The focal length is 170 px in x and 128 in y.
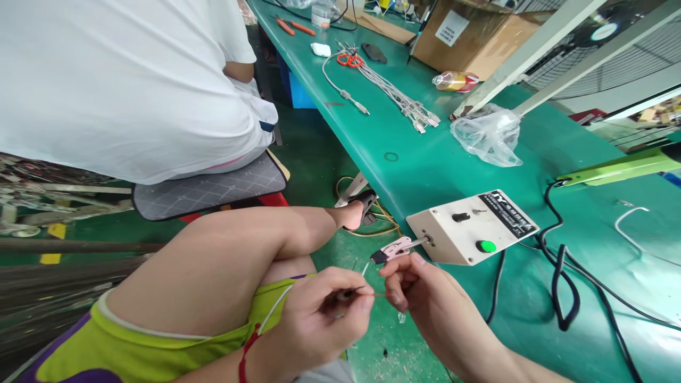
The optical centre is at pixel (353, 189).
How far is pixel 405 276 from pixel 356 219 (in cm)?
46.0

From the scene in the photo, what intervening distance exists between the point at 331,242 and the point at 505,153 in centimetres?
90.7

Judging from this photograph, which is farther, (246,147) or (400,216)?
(246,147)

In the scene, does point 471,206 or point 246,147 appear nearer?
point 471,206

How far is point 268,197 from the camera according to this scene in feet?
2.48

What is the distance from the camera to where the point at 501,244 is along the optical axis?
0.21 meters

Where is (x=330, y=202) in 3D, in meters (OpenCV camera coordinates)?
(-0.153, 0.112, 1.109)

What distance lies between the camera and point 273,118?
0.51 meters

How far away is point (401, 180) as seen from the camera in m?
0.31

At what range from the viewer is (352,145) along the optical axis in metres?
0.33

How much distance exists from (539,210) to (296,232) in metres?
0.54

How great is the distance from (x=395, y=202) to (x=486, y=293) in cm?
20.5

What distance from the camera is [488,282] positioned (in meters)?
0.24

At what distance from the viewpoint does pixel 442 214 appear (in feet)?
0.70

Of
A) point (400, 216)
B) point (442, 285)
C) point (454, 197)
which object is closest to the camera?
point (442, 285)

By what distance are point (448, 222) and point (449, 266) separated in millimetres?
103

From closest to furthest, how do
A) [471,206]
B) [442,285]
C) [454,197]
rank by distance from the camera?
[442,285], [471,206], [454,197]

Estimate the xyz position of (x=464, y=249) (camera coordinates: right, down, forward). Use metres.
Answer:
(0.128, 0.090, 0.191)

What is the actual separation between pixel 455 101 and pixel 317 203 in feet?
3.21

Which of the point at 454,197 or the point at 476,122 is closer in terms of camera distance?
the point at 454,197

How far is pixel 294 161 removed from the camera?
128.6 cm

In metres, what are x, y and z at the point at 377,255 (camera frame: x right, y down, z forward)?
(0.028, 0.102, 0.194)

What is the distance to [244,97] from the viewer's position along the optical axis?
42.6 centimetres
